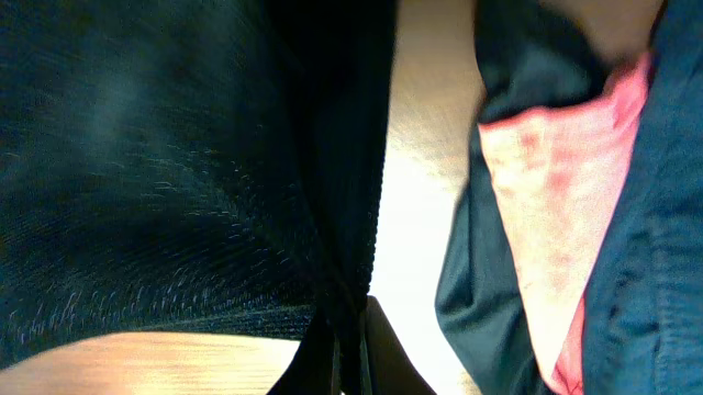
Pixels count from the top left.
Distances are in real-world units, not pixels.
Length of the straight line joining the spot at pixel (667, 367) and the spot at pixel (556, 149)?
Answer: 133 mm
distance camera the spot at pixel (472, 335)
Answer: 224 mm
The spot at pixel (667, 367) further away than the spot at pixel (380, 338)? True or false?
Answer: true
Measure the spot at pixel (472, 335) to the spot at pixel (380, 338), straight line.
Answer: 178 mm
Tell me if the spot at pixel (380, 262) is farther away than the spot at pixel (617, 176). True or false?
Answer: true
